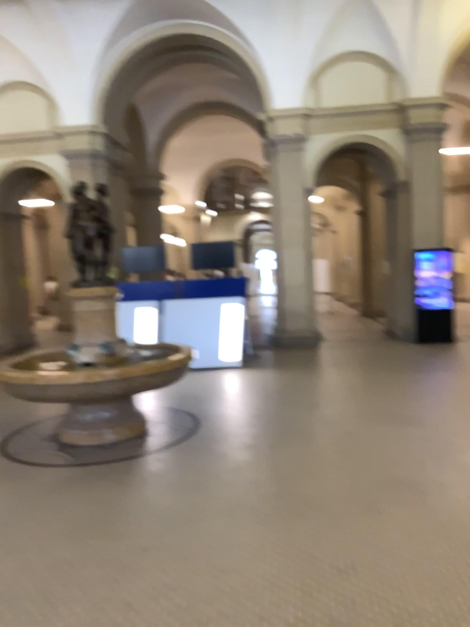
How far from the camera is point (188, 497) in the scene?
3.72 meters

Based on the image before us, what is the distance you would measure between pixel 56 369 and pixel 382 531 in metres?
2.90

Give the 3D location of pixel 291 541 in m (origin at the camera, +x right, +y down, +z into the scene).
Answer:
(0.33, 1.36, 3.06)

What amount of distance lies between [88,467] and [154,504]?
1001 millimetres

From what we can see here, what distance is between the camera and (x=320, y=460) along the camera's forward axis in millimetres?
4332

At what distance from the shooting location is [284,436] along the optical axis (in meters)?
4.97

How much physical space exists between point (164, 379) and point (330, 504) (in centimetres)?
196

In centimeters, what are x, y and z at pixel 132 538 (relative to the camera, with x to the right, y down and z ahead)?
(-61, 139, 317)

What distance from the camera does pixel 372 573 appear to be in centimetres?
271

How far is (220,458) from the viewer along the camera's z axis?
14.6ft

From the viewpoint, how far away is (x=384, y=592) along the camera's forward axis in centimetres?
254

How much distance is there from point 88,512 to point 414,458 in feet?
8.38

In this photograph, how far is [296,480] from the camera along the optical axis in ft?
13.0

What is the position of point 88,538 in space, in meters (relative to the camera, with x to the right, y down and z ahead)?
(-0.88, 1.41, 3.20)

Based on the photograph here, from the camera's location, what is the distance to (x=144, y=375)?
4.72m

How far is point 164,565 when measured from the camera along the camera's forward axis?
287cm
